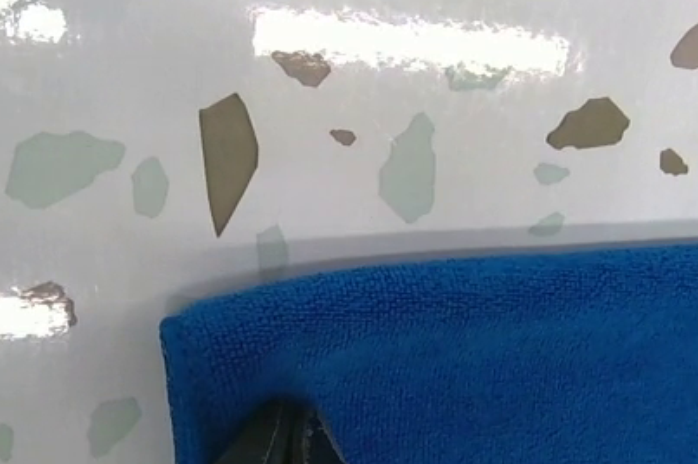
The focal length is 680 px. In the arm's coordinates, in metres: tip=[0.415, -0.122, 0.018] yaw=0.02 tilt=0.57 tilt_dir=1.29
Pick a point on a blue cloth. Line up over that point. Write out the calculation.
Blue cloth: pixel (643, 399)
Spot straight below the gripper: (289, 407)
Error right in the image ≈ 0.087 m
Error up in the image ≈ -0.004 m
Image right, in the arm's axes = (cos(yaw), sin(yaw)) = (cos(0.02), sin(0.02)) = (1.000, 0.020)
Image up, in the arm's axes = (-sin(yaw), cos(yaw)) = (-0.020, 1.000)
Move = error right · image right + error up · image up = 0.087 · (1.000, 0.020) + (-0.004) · (-0.020, 1.000) = (0.087, -0.002) m
Goal = tip + move = (0.415, -0.122) + (0.087, -0.002) = (0.502, -0.124) m
Distance to move = √(0.087² + (-0.002)²) = 0.087 m
Lined up to begin with (within 0.02 m)? 0.087 ≥ 0.02, so no
